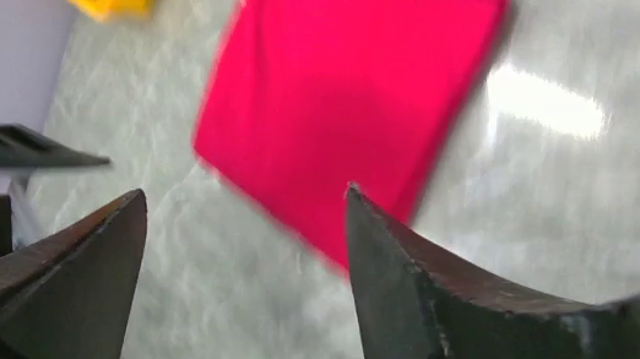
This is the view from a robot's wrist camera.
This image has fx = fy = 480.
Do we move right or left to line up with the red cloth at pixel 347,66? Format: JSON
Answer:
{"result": "right"}
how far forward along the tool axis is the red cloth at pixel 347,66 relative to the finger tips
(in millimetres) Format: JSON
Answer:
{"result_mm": 193}
